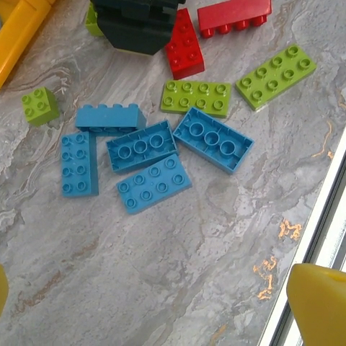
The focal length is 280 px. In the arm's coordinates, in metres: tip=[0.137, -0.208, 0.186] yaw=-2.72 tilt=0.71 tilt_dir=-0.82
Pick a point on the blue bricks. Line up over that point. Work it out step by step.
Blue bricks: at (141, 145)
Where the gripper would land: (198, 252)
Error right in the image ≈ -0.047 m
Error up in the image ≈ 0.100 m
Image right, in the arm's axes = (cos(yaw), sin(yaw)) = (cos(-2.72), sin(-2.72)) = (-0.912, -0.409)
Image up, in the arm's axes = (-sin(yaw), cos(yaw)) = (0.409, -0.912)
Move = error right × image right + error up × image up = -0.047 × (-0.912, -0.409) + 0.100 × (0.409, -0.912) = (0.084, -0.072) m
New position = tip + move = (0.137, -0.208) + (0.084, -0.072) = (0.221, -0.280) m
Distance to move = √(0.084² + (-0.072)²) = 0.111 m
Lined up before moving (within 0.02 m)? 0.111 ≥ 0.02, so no
